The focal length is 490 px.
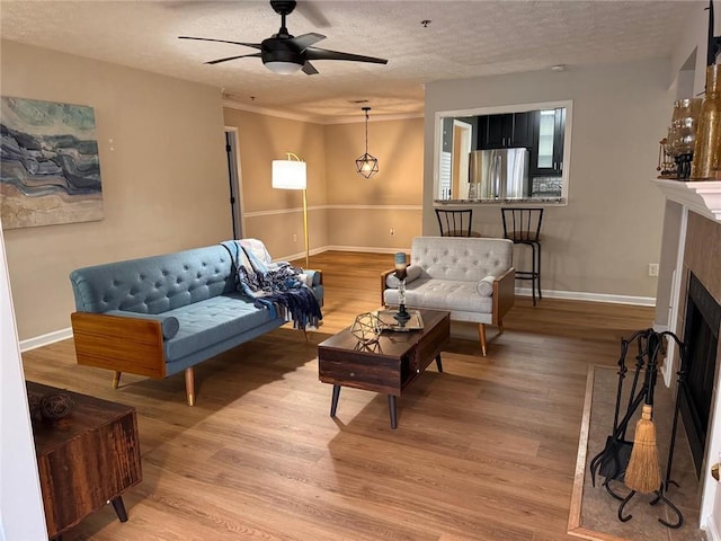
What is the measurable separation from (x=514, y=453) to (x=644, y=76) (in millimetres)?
4188

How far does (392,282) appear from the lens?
4156 mm

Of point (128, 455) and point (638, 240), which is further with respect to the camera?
point (638, 240)

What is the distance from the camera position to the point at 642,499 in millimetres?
2023

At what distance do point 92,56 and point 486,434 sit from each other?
178 inches

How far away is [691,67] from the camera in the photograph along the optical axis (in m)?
3.77

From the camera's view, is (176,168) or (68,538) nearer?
(68,538)

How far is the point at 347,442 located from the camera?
2543mm

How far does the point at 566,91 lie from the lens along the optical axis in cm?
510

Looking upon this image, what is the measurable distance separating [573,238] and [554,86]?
1.63 metres

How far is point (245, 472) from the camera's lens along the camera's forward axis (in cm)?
230

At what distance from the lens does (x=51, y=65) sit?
13.6 ft

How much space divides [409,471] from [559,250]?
3.89 metres

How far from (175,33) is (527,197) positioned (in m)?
4.03

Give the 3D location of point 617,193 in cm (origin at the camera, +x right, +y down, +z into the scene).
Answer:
(268, -80, 508)

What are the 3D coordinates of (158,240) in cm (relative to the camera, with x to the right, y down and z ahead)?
(-218, -32, 525)

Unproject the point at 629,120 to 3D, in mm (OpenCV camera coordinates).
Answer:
(2707, -1515, 4914)

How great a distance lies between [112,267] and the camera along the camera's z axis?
3.24 metres

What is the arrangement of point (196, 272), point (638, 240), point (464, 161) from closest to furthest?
point (196, 272), point (638, 240), point (464, 161)

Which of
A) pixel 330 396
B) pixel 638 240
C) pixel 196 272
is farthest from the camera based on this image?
pixel 638 240

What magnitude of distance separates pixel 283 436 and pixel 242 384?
0.80 metres

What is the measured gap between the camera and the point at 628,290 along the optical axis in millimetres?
5191
